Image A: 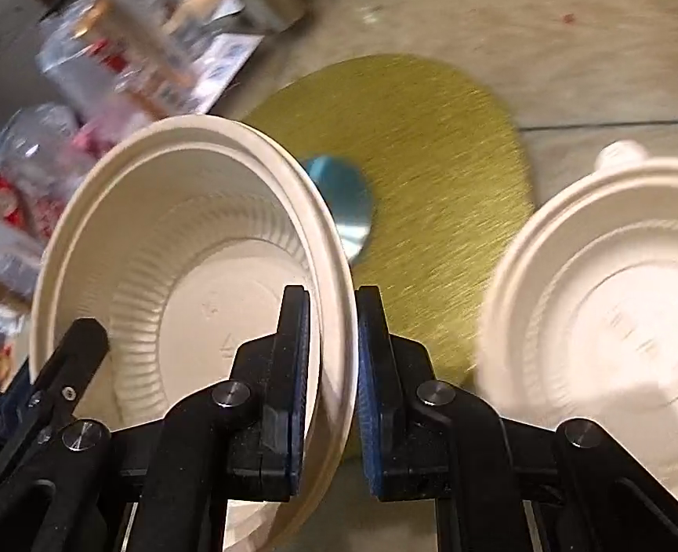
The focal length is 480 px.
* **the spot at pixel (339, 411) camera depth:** 10.5 cm
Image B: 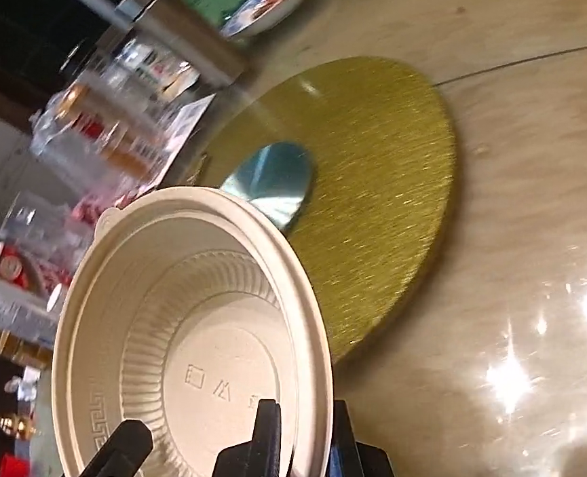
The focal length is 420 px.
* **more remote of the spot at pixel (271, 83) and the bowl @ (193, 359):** the spot at pixel (271, 83)
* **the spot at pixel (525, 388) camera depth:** 16.4 cm
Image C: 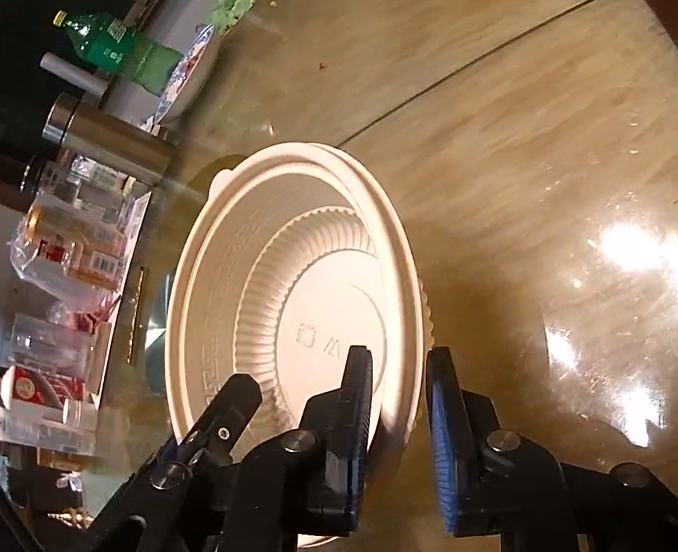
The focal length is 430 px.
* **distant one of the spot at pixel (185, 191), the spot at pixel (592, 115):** the spot at pixel (185, 191)
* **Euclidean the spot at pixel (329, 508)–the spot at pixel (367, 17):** 37.3 cm
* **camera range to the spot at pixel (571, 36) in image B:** 24.1 cm
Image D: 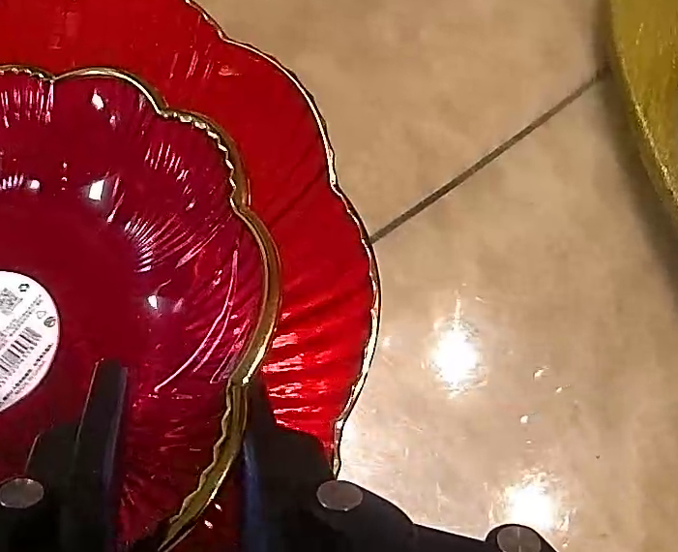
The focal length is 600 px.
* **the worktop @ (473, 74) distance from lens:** 25.0 cm
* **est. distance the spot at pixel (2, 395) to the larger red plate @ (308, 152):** 10.1 cm
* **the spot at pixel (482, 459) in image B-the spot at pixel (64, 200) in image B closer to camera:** the spot at pixel (482, 459) in image B
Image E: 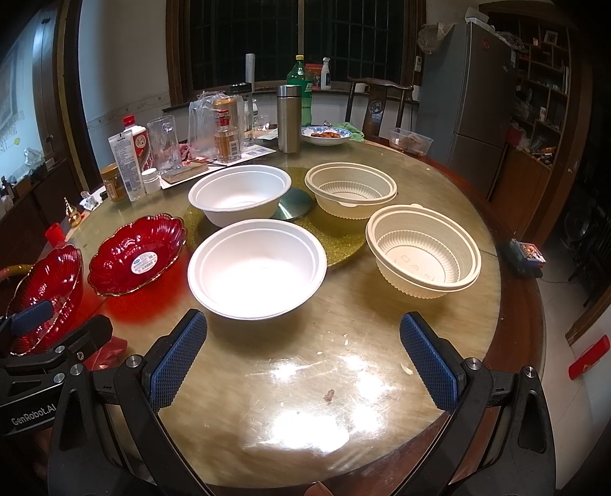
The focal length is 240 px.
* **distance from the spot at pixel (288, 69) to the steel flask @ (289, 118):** 121.8 cm
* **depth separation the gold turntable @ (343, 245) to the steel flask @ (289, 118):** 21.4 cm
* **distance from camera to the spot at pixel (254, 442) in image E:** 15.4 cm
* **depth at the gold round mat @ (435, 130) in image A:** 31.9 cm
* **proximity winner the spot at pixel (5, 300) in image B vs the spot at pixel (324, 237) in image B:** the spot at pixel (324, 237) in image B
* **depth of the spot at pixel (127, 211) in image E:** 43.1 cm
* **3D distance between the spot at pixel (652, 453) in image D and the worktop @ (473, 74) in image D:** 17.1 cm
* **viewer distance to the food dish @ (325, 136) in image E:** 67.1 cm
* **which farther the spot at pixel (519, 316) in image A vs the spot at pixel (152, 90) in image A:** the spot at pixel (152, 90) in image A
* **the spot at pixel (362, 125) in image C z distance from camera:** 28.3 cm
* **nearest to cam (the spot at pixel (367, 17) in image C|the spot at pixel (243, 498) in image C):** the spot at pixel (243, 498) in image C
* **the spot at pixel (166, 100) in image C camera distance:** 63.8 cm
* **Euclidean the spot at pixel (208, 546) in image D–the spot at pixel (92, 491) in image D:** 3.8 cm
